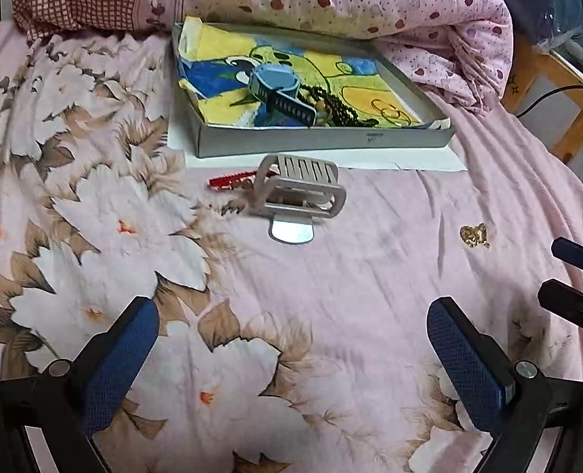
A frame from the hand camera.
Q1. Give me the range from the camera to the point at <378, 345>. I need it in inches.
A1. 7.7 inches

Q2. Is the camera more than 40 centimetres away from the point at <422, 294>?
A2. No

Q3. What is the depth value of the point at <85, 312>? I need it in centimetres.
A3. 15.1 centimetres

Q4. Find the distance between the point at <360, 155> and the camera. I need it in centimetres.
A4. 32.7 centimetres

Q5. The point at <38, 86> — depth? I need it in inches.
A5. 9.2 inches

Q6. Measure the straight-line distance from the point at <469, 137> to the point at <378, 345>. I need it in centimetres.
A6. 39.9 centimetres

